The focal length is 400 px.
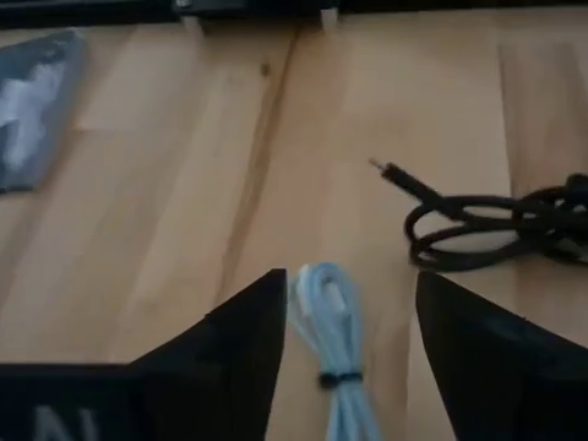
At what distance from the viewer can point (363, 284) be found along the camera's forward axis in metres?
0.179

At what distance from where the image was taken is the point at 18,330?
0.202 meters

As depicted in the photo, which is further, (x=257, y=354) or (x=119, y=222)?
(x=119, y=222)

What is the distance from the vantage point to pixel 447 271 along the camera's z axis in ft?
0.558

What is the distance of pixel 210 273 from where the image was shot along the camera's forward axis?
198 millimetres

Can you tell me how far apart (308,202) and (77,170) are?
147 mm

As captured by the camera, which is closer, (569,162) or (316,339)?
(316,339)

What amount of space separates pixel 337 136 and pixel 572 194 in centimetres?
12.1

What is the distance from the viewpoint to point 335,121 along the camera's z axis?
0.755 feet

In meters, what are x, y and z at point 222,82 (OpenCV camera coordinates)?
(-0.047, -0.091, 0.265)

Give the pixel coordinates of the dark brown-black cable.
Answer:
(553, 221)

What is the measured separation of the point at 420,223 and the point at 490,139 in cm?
6.4

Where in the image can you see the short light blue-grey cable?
(332, 330)

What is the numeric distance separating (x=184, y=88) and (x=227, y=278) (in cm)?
14.3

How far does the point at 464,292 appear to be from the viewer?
0.289 ft

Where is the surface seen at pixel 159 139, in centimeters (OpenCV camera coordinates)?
(-8.2, -5.0, 25.1)

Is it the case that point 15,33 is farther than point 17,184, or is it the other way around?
point 15,33

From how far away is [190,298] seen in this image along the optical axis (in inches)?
7.59

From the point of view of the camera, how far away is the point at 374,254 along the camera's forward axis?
18.5 centimetres
